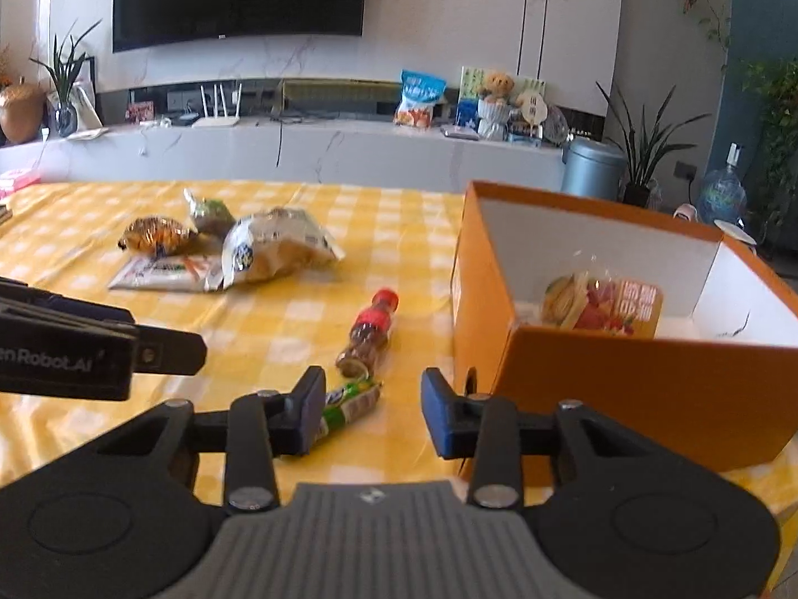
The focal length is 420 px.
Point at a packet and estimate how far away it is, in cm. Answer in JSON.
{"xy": [276, 242], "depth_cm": 37.9}
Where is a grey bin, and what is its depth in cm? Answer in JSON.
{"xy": [593, 166], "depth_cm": 137.7}
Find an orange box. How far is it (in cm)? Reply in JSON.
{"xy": [705, 355], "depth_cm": 15.8}
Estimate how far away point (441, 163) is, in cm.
160.2
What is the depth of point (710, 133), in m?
1.639
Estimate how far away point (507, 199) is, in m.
0.343
